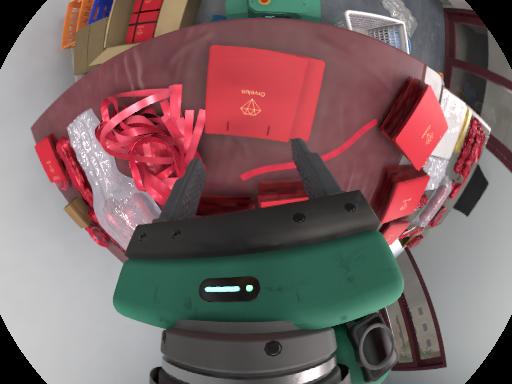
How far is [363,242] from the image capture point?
0.046m

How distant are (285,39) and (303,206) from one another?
27.4 centimetres

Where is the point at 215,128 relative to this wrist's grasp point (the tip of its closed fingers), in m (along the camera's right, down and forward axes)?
(-0.061, -0.078, 0.126)

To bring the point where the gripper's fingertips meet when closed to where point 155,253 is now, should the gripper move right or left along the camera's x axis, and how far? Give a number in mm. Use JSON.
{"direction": "left", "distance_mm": 33}

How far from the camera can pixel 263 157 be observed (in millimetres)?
331

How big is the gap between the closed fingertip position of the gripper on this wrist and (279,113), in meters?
0.157

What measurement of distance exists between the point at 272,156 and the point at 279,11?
2.245 ft

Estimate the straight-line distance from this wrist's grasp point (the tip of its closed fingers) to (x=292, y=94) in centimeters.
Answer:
16.8

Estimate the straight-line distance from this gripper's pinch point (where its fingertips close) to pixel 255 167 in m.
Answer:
0.197

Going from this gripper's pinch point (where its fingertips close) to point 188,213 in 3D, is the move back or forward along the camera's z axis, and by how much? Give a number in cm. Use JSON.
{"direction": "back", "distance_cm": 4.1}

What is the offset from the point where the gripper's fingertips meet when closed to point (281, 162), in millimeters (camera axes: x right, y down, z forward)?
(60, -28, 191)

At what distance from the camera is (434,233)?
3.193 ft

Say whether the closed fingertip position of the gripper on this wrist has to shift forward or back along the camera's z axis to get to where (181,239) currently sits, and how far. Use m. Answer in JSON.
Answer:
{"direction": "back", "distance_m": 0.087}

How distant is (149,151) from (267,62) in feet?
0.883

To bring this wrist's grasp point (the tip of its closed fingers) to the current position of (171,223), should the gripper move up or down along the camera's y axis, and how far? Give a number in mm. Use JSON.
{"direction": "down", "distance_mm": 46}

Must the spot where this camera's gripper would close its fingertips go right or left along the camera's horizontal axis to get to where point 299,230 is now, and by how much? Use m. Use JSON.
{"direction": "right", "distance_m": 0.023}

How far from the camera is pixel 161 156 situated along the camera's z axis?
312 millimetres

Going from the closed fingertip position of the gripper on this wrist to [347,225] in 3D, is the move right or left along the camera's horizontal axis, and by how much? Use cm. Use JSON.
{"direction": "right", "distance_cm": 4.1}

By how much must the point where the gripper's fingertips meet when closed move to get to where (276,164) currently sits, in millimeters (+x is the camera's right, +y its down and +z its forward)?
(50, -24, 191)

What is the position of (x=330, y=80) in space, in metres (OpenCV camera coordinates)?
(0.128, -0.192, 0.231)
